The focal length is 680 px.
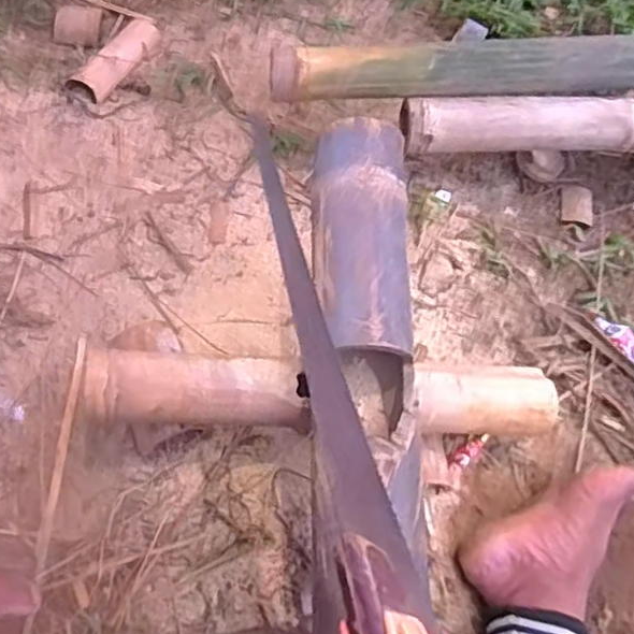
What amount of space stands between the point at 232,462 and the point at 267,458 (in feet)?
0.128

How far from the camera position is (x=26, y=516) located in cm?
68.0

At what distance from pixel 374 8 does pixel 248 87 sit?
336 millimetres

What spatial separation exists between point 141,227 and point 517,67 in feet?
1.770

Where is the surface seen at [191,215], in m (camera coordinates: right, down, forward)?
(-0.172, -0.138, 0.890)

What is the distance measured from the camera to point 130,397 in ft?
2.115

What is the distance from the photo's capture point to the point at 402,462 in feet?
2.014

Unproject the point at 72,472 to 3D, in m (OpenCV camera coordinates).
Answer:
(-0.261, 0.162, 0.706)

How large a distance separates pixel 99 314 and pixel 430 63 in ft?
1.763

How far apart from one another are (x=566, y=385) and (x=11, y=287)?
0.683m

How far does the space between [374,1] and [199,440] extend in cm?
87.8

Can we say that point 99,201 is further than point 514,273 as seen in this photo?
No

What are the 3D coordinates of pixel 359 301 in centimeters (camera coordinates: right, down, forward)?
(3.4, -1.7, 64.8)

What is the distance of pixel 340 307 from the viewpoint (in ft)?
2.133

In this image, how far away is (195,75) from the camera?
100.6 cm

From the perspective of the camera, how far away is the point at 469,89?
0.925 meters

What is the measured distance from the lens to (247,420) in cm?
68.6

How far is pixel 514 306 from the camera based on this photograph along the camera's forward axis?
0.940 m

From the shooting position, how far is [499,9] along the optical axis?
3.954ft
